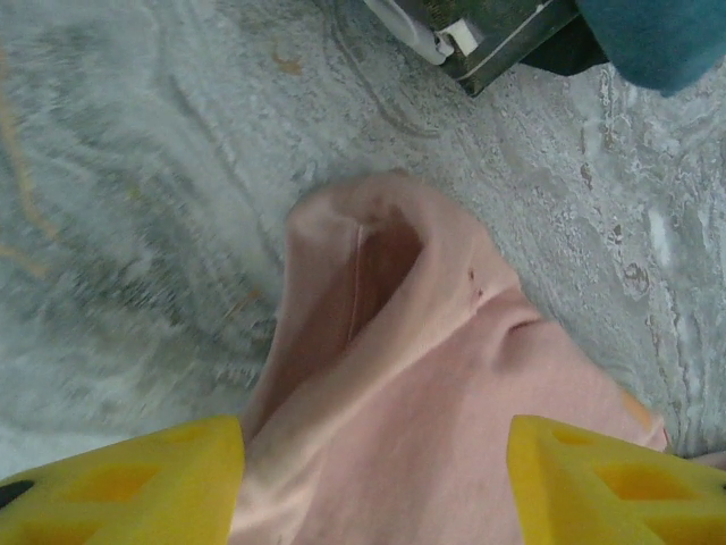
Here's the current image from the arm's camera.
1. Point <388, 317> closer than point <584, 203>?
Yes
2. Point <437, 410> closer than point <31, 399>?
No
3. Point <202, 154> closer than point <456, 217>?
Yes
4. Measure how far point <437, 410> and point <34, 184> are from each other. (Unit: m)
0.128 m
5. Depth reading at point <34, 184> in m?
0.103 m
